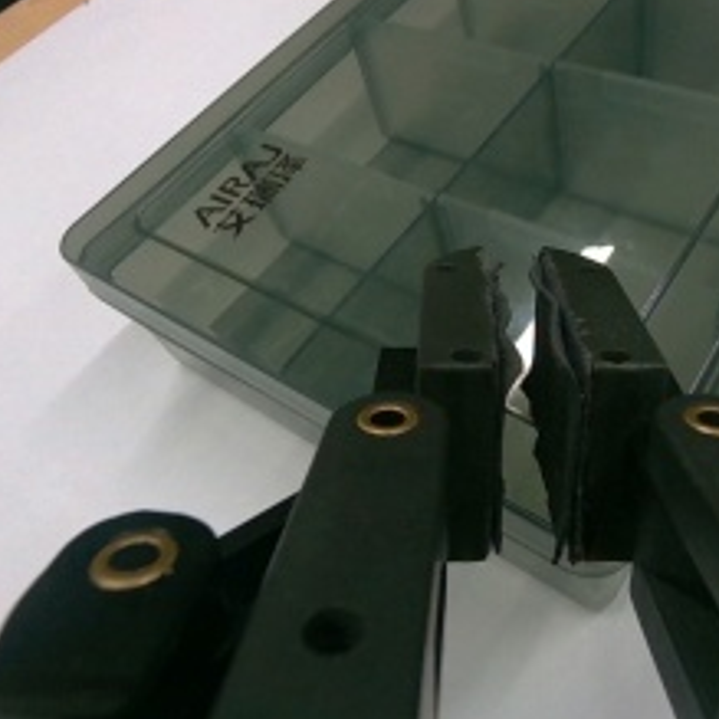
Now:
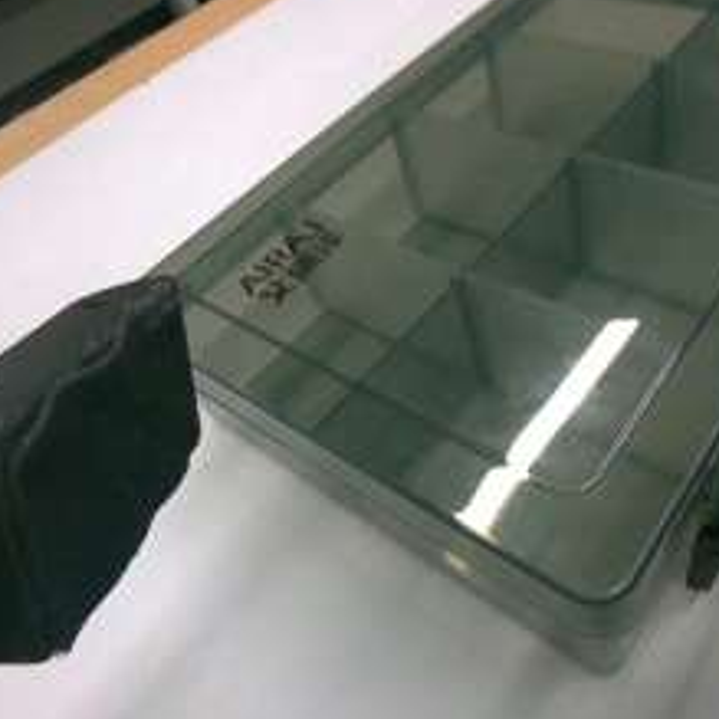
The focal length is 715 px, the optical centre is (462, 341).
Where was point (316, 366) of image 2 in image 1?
[283, 302]
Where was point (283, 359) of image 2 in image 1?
[248, 297]
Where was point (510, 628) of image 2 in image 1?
[498, 565]
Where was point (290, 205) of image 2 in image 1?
[246, 128]
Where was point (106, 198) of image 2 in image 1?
[51, 130]
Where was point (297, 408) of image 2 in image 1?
[263, 348]
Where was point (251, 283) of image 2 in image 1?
[206, 215]
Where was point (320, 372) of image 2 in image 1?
[287, 309]
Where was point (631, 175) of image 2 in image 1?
[614, 84]
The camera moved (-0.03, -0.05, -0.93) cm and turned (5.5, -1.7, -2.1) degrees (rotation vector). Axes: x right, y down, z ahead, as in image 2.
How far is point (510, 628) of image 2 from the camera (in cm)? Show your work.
Same point in image 1: (498, 565)
Lens distortion: small
With the camera's turn undone = (498, 565) rotated by (-5.5, 1.7, 2.1) degrees = (511, 645)
Disparity in y = 645 - 628 = 17 px
Pixels from centre = 645 - 341 = 304 px
Depth = (focal length · move down - pixels from centre · move ahead) / disparity = (715 · (-0.05) - 304 · (-0.93)) / 17 = (-35.75 - (-282.72)) / 17 = 246.97 / 17 = 14.5 cm
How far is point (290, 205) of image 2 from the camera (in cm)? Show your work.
Same point in image 1: (246, 128)
Lens distortion: small
With the camera's turn undone = (246, 128) rotated by (-5.5, 1.7, 2.1) degrees = (280, 195)
Disparity in x = 280 - 290 = -10 px
Pixels from centre = 280 - 462 = -182 px
Depth = (focal length · move right - pixels from centre · move ahead) / disparity = (715 · (-0.03) - (-182) · (-0.93)) / (-10) = (-21.45 - 169.26) / (-10) = -190.71 / (-10) = 19.1 cm
